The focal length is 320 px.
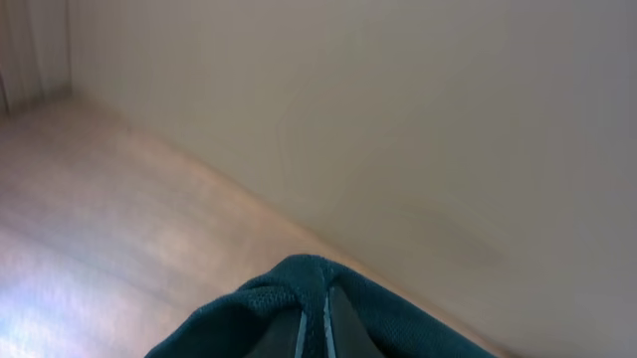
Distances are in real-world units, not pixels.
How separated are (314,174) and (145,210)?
0.280 metres

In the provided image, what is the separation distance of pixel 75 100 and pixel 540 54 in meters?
0.735

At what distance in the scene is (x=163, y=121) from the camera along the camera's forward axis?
59.5cm

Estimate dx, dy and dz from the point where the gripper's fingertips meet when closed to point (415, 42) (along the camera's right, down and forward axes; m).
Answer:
(0.114, -0.195, 0.281)

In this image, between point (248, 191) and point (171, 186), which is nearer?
point (171, 186)

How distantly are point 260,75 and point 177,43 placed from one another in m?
0.138

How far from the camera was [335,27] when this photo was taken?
396 millimetres

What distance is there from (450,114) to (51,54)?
2.153 feet

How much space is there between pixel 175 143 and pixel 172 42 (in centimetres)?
20.1

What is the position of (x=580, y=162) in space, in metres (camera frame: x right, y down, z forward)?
(0.323, -0.021, 0.395)

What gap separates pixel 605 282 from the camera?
49.3 cm

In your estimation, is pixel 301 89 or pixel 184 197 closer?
pixel 301 89

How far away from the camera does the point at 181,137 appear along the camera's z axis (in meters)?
0.605

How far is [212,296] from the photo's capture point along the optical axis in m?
0.482

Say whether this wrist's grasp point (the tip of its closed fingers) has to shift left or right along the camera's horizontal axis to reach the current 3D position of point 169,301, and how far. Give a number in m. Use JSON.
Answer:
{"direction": "left", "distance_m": 0.209}

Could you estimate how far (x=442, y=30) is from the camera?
0.360 meters

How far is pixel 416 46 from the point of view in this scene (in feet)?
1.241

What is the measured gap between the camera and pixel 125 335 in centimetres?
40.2

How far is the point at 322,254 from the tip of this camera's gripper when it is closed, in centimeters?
54.5

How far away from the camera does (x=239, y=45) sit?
45.2 cm

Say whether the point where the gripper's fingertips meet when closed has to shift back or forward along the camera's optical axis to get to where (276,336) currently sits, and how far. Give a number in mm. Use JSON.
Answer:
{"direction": "back", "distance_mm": 33}

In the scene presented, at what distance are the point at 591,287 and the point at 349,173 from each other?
16.72 inches

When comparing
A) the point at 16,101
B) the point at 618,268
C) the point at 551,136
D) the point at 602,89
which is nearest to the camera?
the point at 602,89

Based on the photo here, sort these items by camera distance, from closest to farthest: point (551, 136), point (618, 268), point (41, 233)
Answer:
point (551, 136) < point (41, 233) < point (618, 268)

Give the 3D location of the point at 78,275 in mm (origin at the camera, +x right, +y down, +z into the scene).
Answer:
(-317, 126, 420)

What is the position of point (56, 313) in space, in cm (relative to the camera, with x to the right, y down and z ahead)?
(-31.7, 16.2, 38.5)
